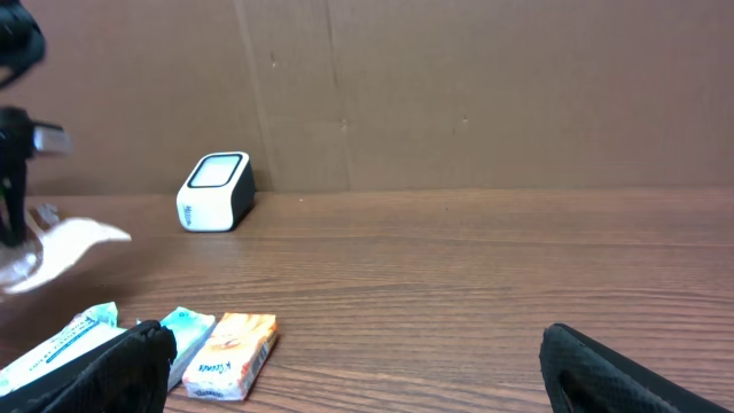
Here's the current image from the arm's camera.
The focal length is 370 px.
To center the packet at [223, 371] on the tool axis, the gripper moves 11.1 cm to the left and 16.7 cm down.
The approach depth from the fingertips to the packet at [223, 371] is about 13.7 cm.
